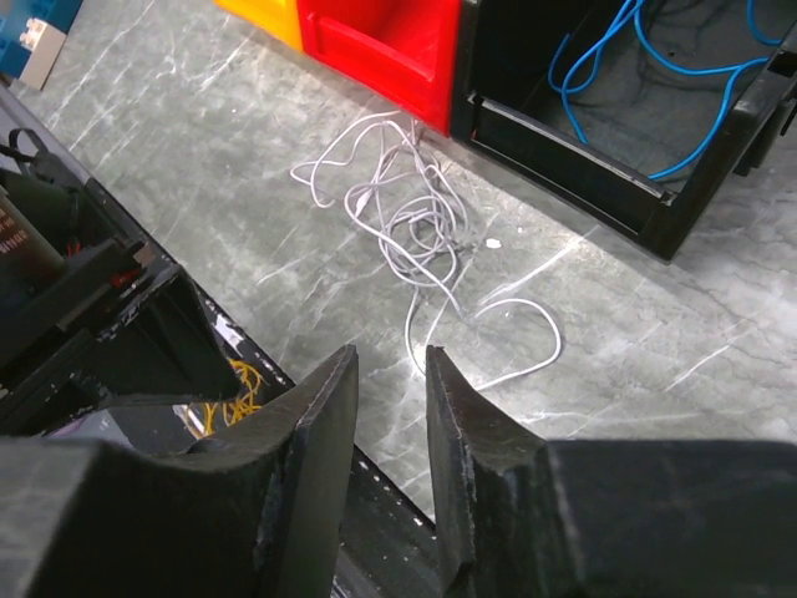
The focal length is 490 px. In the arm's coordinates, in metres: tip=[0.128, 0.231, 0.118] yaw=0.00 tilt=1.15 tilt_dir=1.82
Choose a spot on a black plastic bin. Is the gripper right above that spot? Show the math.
Black plastic bin: pixel (645, 115)
Spot straight below the gripper: (502, 374)
Error right in the picture ≈ 0.075 m
Error up in the picture ≈ 0.120 m
Picture right, in the arm's axes = (cos(yaw), sin(yaw)) = (cos(0.00), sin(0.00)) = (1.000, 0.000)
Picture up, in the arm's axes = (-sin(yaw), cos(yaw)) = (0.000, 1.000)
Move = error right × picture right + error up × picture up = 0.075 × (1.000, 0.000) + 0.120 × (0.000, 1.000) = (0.075, 0.120) m
New position = tip + move = (0.128, 0.231) + (0.075, 0.120) = (0.203, 0.351) m
Length of the move = √(0.075² + 0.120²) = 0.142 m
Lined up (within 0.02 m)? 0.142 ≥ 0.02, so no
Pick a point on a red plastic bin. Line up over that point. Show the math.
Red plastic bin: pixel (416, 46)
Spot straight below the gripper: (502, 374)
Error right in the picture ≈ -0.045 m
Error up in the picture ≈ 0.198 m
Picture right, in the arm's axes = (cos(yaw), sin(yaw)) = (cos(0.00), sin(0.00)) = (1.000, 0.000)
Picture up, in the arm's axes = (-sin(yaw), cos(yaw)) = (0.000, 1.000)
Move = error right × picture right + error up × picture up = -0.045 × (1.000, 0.000) + 0.198 × (0.000, 1.000) = (-0.045, 0.198) m
New position = tip + move = (0.128, 0.231) + (-0.045, 0.198) = (0.083, 0.429) m
Length of the move = √((-0.045)² + 0.198²) = 0.203 m
Already lined up (within 0.02 m)? 0.203 ≥ 0.02, so no
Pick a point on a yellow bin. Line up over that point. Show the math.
Yellow bin: pixel (287, 24)
Spot straight below the gripper: (502, 374)
Error right in the picture ≈ -0.111 m
Error up in the picture ≈ 0.209 m
Picture right, in the arm's axes = (cos(yaw), sin(yaw)) = (cos(0.00), sin(0.00)) = (1.000, 0.000)
Picture up, in the arm's axes = (-sin(yaw), cos(yaw)) = (0.000, 1.000)
Move = error right × picture right + error up × picture up = -0.111 × (1.000, 0.000) + 0.209 × (0.000, 1.000) = (-0.111, 0.209) m
New position = tip + move = (0.128, 0.231) + (-0.111, 0.209) = (0.017, 0.440) m
Length of the move = √((-0.111)² + 0.209²) = 0.237 m
Already lined up (within 0.02 m)? 0.237 ≥ 0.02, so no
